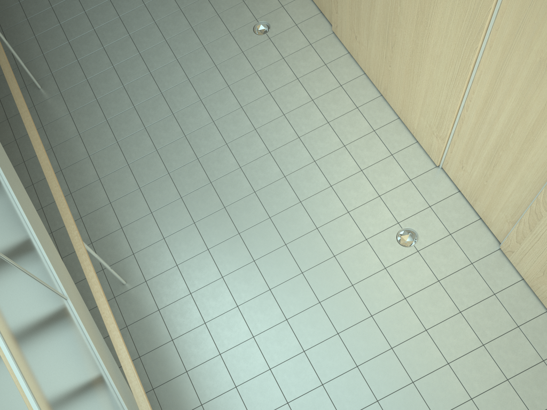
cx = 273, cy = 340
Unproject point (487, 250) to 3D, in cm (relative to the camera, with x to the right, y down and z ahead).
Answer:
(183, -78, 388)

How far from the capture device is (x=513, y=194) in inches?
135

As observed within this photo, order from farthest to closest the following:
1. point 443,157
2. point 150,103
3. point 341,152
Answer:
point 150,103
point 341,152
point 443,157

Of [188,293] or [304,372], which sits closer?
[304,372]

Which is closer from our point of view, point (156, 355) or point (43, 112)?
point (156, 355)

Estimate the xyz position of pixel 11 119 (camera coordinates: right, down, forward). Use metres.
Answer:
(-2.86, -2.41, 4.95)

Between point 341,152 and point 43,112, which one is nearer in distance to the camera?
point 341,152

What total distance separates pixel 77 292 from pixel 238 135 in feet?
7.97

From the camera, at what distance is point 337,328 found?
3843mm

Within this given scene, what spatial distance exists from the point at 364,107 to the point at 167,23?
2506mm

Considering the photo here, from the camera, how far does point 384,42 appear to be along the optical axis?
3.97 metres

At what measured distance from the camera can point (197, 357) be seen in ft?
12.9

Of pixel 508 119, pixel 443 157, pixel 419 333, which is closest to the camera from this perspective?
pixel 508 119

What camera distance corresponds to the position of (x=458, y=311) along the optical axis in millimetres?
3760

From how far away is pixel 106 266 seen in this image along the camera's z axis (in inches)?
151

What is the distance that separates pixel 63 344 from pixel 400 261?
277 cm

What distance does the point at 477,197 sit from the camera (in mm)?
3854

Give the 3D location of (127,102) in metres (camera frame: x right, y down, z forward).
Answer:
(-1.55, -2.54, 4.82)

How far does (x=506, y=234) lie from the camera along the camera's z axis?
147 inches

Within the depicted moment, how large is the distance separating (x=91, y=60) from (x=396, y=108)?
11.2 ft

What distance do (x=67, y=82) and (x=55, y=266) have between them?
10.6 feet

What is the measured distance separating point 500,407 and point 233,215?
2.83 m

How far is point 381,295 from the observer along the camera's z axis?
3877mm
